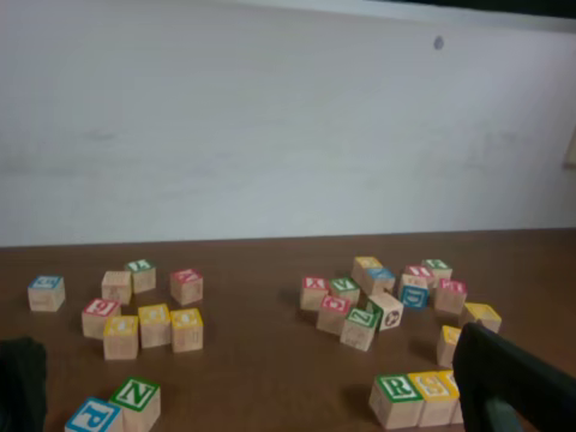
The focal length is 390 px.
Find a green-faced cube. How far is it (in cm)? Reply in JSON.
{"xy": [137, 395], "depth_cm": 30.9}
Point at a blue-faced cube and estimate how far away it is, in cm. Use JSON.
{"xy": [102, 409], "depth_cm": 29.3}
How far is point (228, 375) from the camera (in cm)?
37.7
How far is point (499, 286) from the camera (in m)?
0.571
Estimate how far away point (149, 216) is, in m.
0.624
